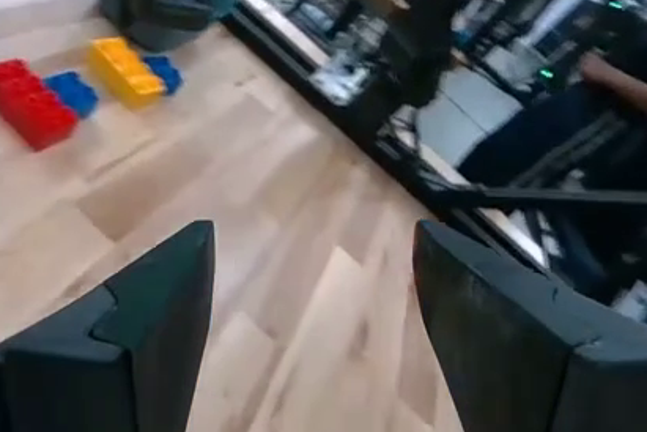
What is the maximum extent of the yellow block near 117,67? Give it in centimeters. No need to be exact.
Looks like 7 centimetres.

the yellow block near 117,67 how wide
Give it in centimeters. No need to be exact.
4 centimetres, roughly.

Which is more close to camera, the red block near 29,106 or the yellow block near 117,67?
The red block is closer to the camera.

